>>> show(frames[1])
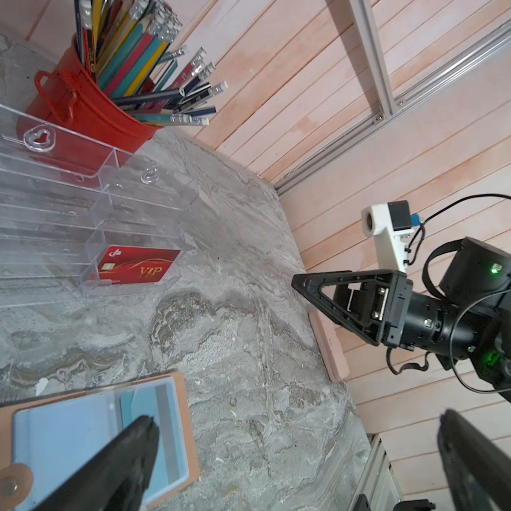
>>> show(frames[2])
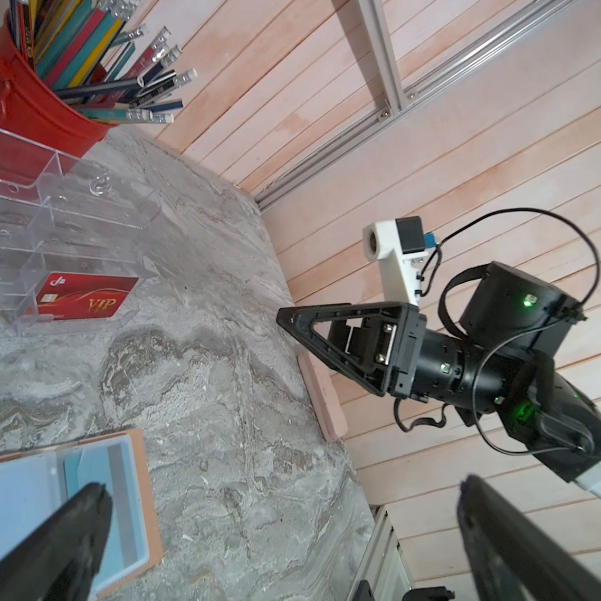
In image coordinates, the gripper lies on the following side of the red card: right.
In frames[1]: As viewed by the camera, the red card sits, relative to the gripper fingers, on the left.
